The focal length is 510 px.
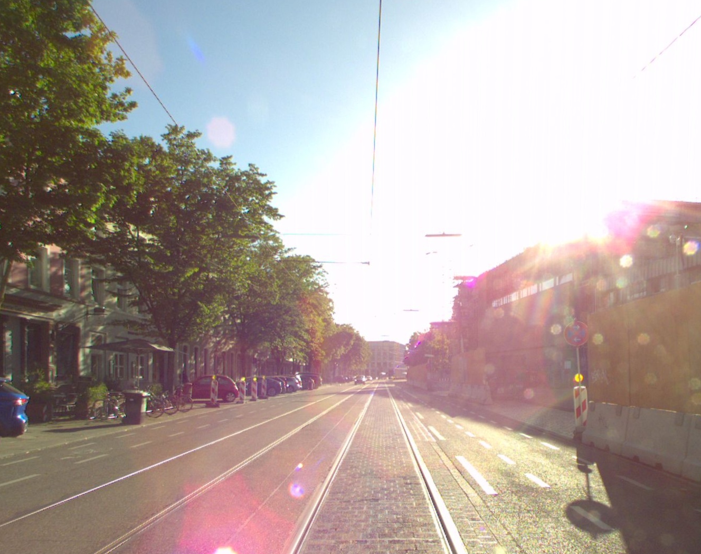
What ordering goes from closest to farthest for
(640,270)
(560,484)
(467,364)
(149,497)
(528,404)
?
(149,497)
(560,484)
(528,404)
(467,364)
(640,270)

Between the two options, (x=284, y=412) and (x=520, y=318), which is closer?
(x=284, y=412)

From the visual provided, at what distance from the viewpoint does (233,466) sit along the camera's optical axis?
814 centimetres

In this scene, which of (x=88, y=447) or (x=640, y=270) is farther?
(x=640, y=270)

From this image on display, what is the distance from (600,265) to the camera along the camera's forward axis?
5566cm

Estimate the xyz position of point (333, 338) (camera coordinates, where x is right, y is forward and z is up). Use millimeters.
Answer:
(-1952, 66303, -8121)

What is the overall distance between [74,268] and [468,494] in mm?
24376

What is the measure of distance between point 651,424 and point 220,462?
7.70m

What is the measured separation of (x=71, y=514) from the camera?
5.39 m

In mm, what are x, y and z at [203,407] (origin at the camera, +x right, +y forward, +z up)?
(-6831, 23831, -6148)

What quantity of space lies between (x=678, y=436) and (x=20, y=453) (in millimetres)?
12789

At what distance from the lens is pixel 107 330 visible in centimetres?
2755

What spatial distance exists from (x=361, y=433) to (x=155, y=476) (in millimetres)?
6283

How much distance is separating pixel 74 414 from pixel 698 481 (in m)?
17.7

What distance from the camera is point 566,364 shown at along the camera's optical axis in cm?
4880

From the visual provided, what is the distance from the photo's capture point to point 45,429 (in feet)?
48.3

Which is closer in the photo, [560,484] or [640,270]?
[560,484]

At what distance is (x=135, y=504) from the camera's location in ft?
18.9

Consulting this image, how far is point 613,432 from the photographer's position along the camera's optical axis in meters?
9.91

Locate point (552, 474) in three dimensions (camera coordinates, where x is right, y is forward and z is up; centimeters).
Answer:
(318, 740, -304)

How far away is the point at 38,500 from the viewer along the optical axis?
6084mm

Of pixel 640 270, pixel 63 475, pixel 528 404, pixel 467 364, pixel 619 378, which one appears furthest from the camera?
pixel 640 270

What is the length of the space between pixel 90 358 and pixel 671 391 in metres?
25.8
